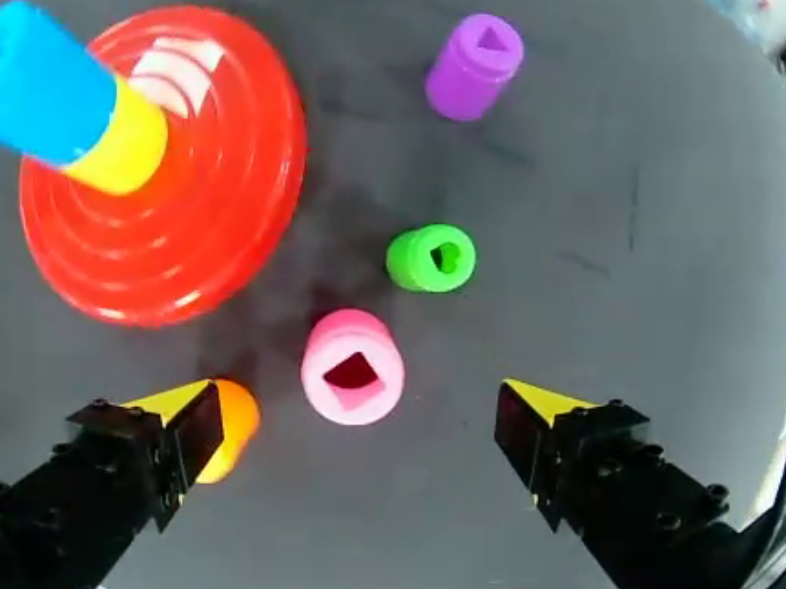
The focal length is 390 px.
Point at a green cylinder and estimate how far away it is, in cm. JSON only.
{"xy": [427, 259], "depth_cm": 13.3}
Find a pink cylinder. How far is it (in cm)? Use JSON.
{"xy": [351, 345], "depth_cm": 12.8}
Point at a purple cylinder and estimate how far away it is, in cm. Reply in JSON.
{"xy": [480, 55], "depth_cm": 13.9}
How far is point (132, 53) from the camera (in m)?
0.16
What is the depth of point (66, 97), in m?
0.09
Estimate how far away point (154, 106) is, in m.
0.15
